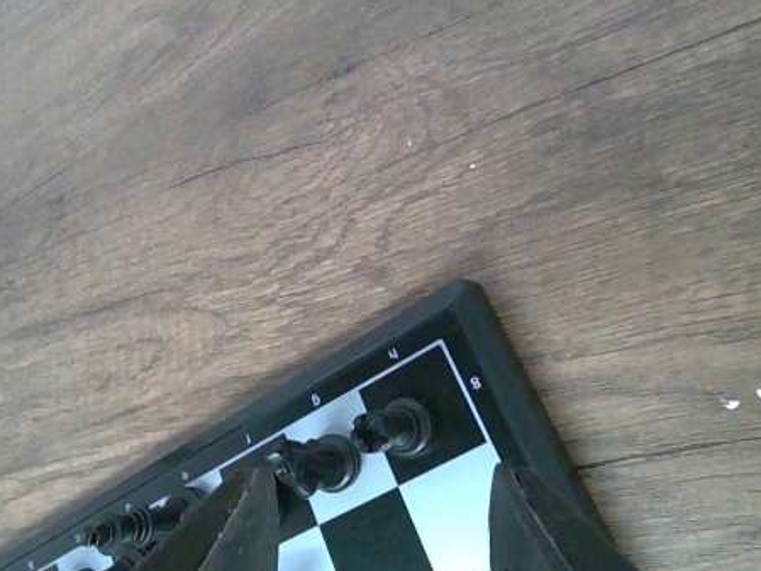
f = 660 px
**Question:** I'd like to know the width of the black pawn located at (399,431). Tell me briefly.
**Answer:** 0.6 inches wide.

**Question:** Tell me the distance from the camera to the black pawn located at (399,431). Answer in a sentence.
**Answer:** It's about 7.4 inches away.

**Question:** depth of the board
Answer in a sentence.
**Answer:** The depth is 7.7 inches.

